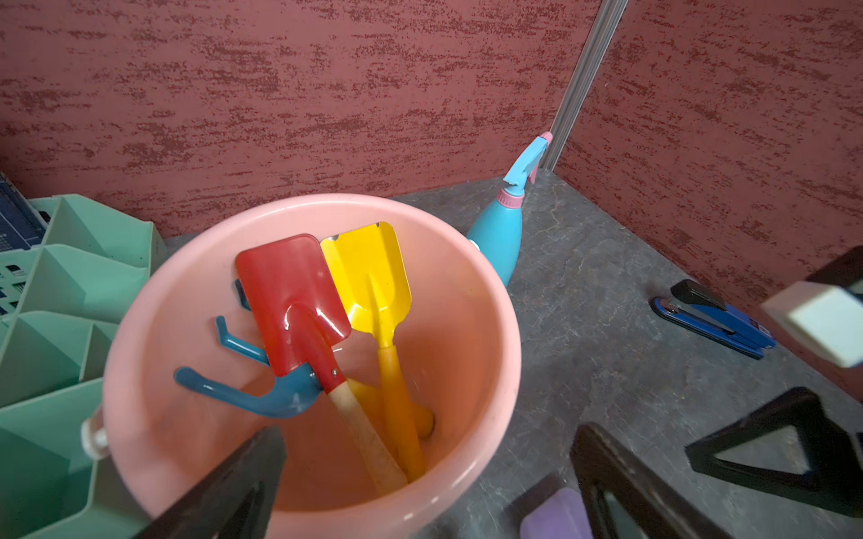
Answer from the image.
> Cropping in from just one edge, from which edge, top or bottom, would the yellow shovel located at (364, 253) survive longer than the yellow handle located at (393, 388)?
bottom
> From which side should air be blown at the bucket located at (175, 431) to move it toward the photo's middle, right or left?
left
